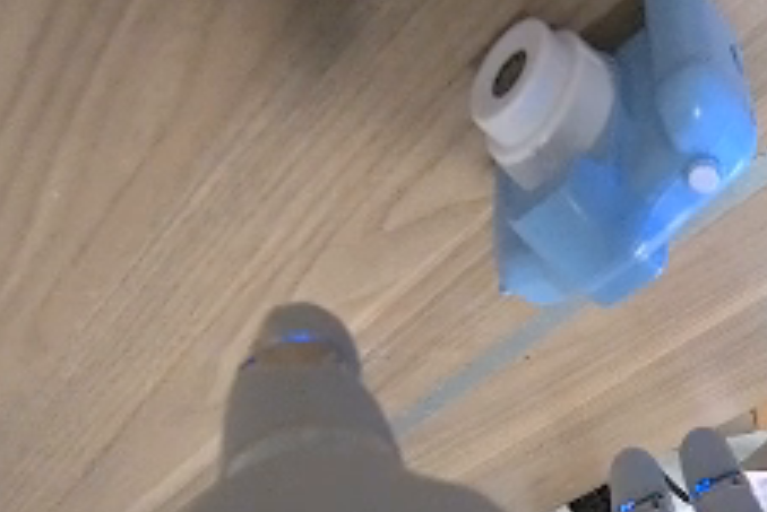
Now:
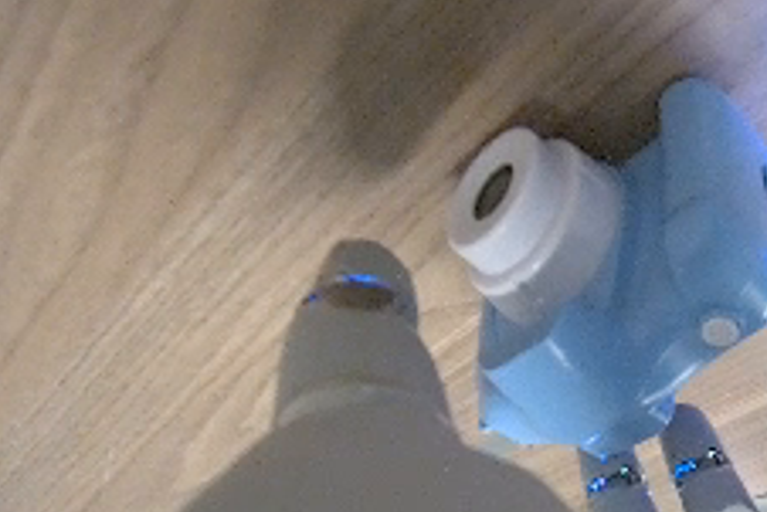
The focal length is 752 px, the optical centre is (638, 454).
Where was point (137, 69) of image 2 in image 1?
out of view
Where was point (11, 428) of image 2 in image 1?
[73, 331]
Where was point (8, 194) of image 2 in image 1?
[103, 87]
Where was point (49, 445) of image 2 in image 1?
[103, 350]
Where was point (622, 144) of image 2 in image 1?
[612, 36]
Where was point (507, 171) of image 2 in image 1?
[520, 55]
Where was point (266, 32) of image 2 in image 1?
out of view
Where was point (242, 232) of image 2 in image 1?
[291, 124]
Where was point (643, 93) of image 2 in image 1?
out of view
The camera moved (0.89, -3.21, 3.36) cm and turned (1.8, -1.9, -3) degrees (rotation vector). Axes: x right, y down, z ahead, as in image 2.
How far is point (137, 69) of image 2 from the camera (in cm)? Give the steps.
Same point in image 1: out of view, so can't triangulate
Depth by eye ≈ 12.8 cm
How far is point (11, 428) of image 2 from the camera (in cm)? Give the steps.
Same point in image 1: (73, 331)
Lens distortion: small, but non-square pixels can throw off triangulation
Depth by eye ≈ 22.1 cm
